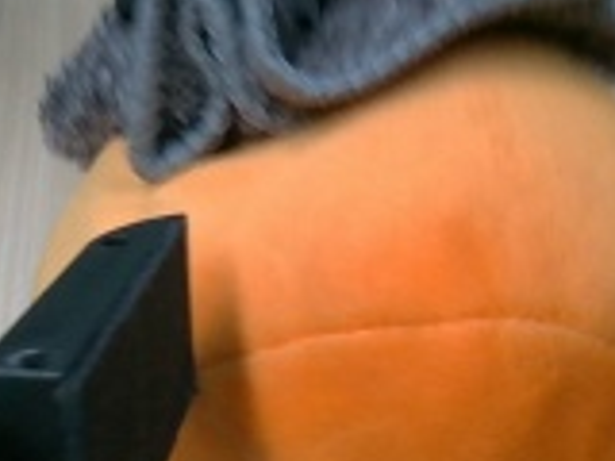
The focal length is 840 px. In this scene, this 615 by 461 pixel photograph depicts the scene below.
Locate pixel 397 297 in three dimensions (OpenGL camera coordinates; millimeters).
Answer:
(12, -9, -113)

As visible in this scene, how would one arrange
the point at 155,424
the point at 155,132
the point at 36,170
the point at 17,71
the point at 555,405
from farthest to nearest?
1. the point at 17,71
2. the point at 36,170
3. the point at 155,132
4. the point at 555,405
5. the point at 155,424

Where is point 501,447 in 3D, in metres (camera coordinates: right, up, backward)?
(0.026, -0.029, -0.112)

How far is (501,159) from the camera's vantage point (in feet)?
0.39

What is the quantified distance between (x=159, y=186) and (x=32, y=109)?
172 mm

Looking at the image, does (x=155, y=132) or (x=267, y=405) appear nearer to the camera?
(x=267, y=405)

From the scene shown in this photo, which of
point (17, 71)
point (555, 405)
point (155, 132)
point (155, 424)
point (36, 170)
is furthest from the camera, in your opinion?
point (17, 71)

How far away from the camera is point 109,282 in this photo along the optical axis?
0.08 meters

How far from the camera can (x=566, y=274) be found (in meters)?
0.11

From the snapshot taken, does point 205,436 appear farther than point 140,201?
No

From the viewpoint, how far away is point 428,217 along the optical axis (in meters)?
0.12

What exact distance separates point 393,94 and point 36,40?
0.752 ft

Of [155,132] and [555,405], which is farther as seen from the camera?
[155,132]

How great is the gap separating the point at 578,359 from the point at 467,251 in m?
0.02

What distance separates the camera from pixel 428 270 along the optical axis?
113mm

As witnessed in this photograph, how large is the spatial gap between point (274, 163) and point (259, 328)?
0.03 m

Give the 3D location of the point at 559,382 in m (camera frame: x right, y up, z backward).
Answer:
(0.034, -0.020, -0.111)

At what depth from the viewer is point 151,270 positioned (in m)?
0.08

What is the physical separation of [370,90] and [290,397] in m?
0.05

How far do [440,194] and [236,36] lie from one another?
3.9 cm

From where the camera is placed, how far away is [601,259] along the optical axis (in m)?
0.10

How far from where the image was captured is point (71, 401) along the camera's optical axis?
0.07 meters

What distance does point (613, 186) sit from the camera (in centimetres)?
11.6
